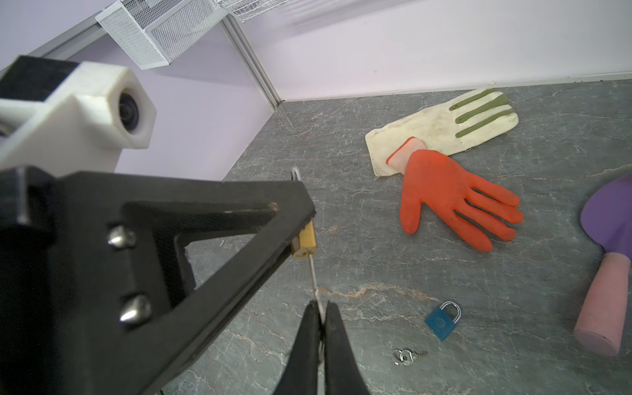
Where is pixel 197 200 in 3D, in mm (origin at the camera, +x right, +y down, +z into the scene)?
(-45, 4, 82)

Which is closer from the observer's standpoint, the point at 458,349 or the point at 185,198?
the point at 185,198

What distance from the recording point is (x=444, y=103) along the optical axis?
0.454m

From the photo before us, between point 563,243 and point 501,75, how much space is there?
0.334 metres

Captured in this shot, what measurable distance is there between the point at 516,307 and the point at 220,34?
861 millimetres

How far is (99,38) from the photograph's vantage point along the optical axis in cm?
45.7

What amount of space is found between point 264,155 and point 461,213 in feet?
1.654

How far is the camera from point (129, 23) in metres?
0.400

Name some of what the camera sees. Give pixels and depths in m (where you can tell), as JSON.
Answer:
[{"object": "brass padlock", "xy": [305, 241], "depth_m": 0.092}, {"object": "key", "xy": [313, 273]}]

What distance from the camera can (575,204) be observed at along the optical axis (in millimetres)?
278

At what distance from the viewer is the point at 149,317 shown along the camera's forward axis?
6.3 cm

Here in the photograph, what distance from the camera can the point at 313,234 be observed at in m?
0.093

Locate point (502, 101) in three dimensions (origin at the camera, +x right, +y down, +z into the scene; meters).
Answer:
(0.325, -0.147, 0.393)

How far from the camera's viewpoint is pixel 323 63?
62.3 centimetres

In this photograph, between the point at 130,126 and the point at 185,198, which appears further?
the point at 130,126

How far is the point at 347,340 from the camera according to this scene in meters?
0.068

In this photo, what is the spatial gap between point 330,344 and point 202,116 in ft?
2.349

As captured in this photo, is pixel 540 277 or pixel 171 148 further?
pixel 171 148
